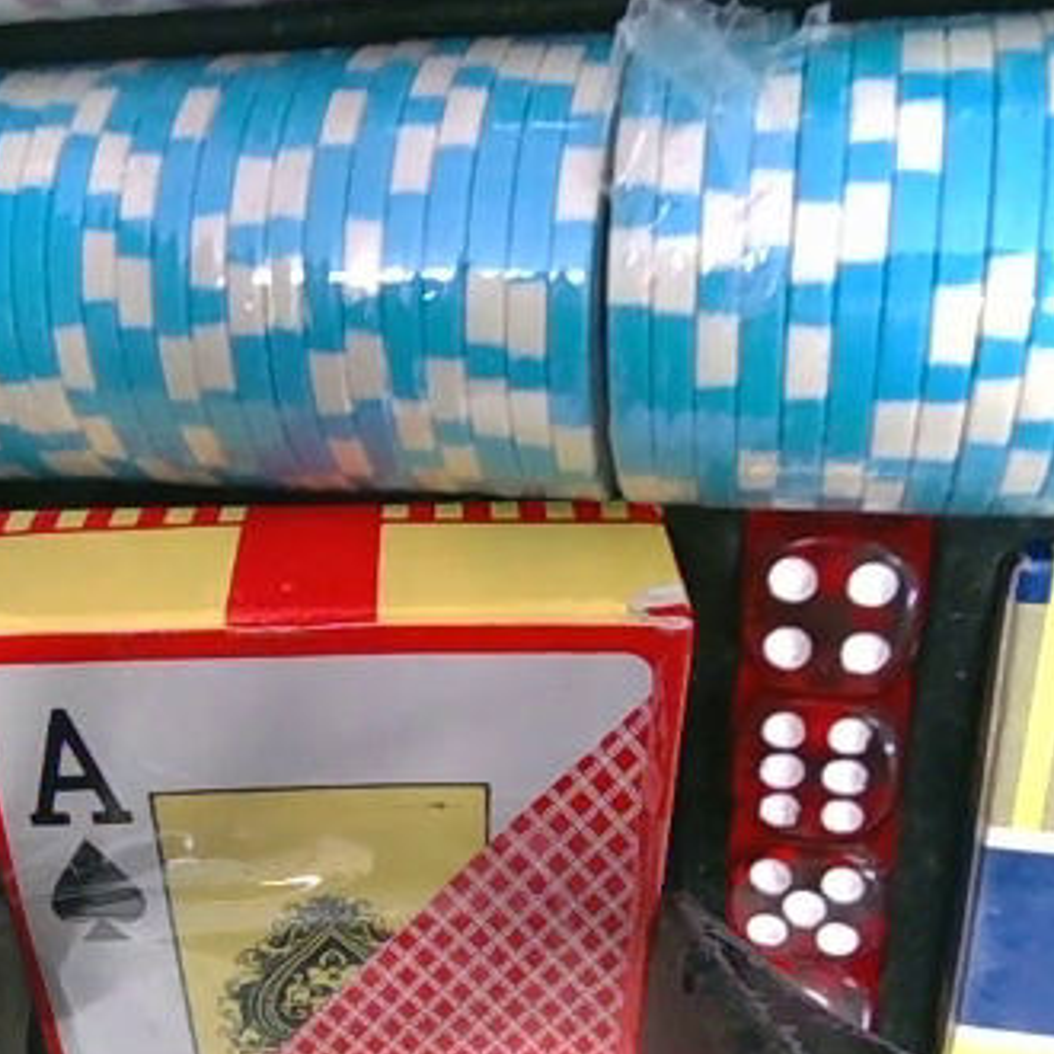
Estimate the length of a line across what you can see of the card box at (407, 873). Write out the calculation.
Real size ≈ 6.2 cm
Edges: (4, 873), (659, 873)
Size in the image = 659 − 4 = 655 px
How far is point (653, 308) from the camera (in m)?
0.10
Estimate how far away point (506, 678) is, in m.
0.12
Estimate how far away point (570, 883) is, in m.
0.13
